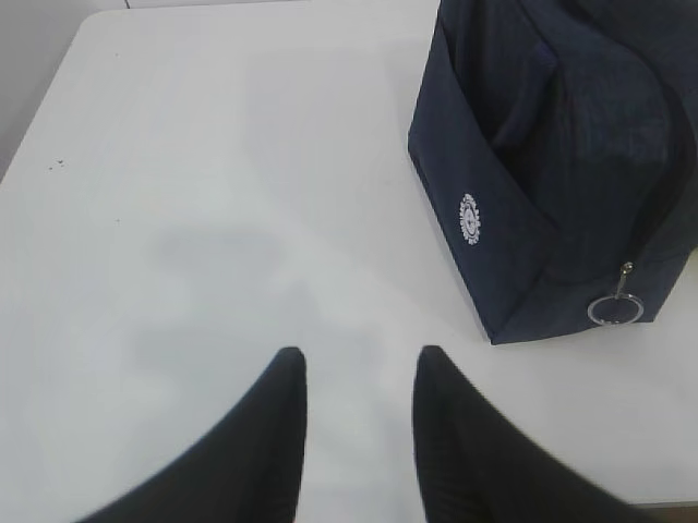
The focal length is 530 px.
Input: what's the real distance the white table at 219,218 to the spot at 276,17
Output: 303 mm
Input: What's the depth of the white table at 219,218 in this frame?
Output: 410 mm
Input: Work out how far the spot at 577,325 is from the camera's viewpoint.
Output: 321 mm
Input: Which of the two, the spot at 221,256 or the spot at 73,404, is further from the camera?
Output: The spot at 221,256
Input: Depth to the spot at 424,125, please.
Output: 403 mm
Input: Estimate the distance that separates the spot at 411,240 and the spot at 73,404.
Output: 243 mm
